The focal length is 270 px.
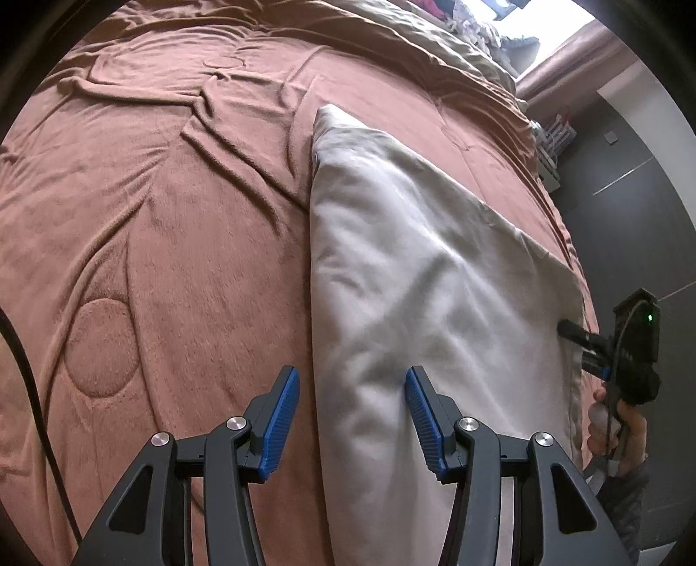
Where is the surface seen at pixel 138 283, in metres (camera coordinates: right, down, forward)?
(-0.112, -0.011, 0.111)

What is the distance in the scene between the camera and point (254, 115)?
0.19 metres

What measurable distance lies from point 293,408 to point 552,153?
1848 mm

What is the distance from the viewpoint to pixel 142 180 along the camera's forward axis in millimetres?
127

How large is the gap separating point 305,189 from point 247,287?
3.45 inches

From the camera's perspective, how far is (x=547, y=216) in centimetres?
48.9

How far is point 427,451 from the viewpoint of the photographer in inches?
3.13

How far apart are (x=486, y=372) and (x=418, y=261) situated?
83mm

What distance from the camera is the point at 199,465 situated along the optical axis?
6.1 cm

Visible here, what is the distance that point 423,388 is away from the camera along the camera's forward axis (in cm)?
10.0

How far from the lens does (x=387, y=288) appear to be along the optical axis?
13.2cm

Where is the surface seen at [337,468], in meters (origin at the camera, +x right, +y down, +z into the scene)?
(-0.005, 0.074, 0.104)

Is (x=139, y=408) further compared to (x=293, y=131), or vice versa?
(x=293, y=131)

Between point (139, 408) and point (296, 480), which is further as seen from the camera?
point (296, 480)

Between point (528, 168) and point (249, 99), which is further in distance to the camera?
point (528, 168)

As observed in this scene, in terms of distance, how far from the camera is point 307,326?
151 millimetres

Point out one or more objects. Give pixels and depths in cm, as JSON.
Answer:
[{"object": "cloth", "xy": [418, 279], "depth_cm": 14.1}, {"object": "blanket", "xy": [174, 227], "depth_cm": 13.1}]

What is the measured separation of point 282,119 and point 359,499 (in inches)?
11.26
